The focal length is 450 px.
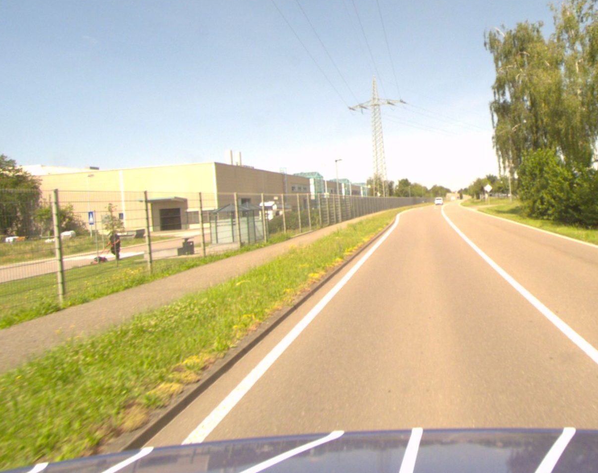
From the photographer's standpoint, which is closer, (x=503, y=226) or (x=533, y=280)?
(x=533, y=280)

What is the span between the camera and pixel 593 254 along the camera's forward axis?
408 inches

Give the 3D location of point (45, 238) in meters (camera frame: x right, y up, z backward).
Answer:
(-4.01, 0.02, -8.99)

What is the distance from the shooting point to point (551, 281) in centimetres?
770

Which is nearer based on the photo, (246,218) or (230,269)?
(230,269)

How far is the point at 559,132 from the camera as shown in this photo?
20.7 metres

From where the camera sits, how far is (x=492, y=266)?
9.85m

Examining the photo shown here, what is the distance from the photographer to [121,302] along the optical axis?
9409mm

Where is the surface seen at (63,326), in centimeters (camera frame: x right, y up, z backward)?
(-327, -128, -795)

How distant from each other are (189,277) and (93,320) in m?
3.83

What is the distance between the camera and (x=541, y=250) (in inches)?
468

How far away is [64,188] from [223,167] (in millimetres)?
25076

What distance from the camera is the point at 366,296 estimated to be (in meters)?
7.88

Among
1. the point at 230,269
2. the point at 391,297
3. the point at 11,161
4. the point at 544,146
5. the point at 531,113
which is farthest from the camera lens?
the point at 11,161

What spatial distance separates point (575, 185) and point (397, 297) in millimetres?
16150

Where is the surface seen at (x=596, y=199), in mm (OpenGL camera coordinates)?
(12238, 1458, -16052)

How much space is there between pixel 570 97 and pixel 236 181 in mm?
68786

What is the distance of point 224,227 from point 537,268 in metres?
9.77

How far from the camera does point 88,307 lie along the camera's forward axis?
919 cm

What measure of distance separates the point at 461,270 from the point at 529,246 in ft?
16.3

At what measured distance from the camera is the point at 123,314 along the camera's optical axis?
27.3 ft

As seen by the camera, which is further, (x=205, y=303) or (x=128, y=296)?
(x=128, y=296)

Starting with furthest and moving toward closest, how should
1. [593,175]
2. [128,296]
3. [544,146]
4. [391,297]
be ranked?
[544,146] > [593,175] > [128,296] > [391,297]
